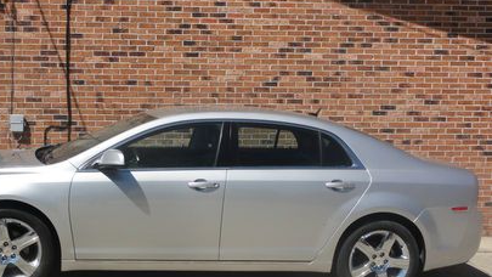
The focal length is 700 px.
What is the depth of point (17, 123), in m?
8.133
